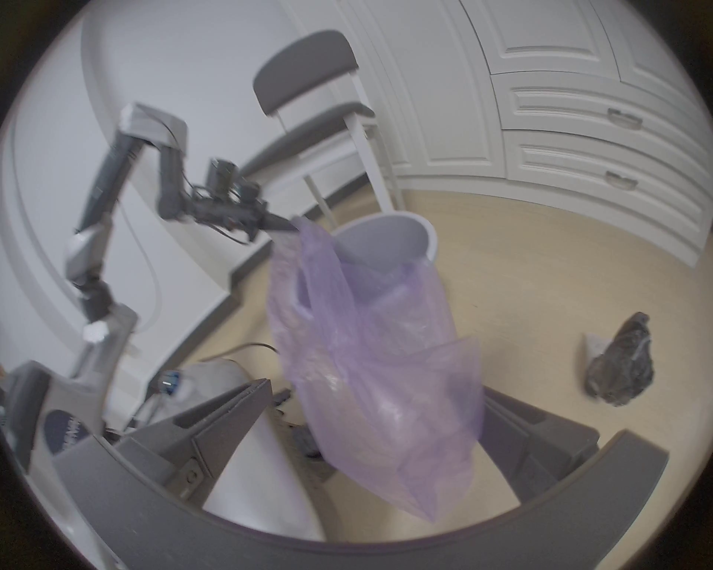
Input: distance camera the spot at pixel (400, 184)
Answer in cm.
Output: Roughly 99.6 centimetres from the viewpoint.
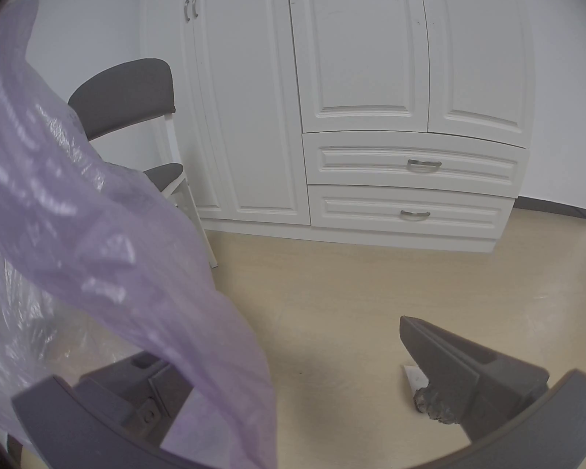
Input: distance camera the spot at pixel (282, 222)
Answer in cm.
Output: Roughly 82.3 centimetres from the viewpoint.
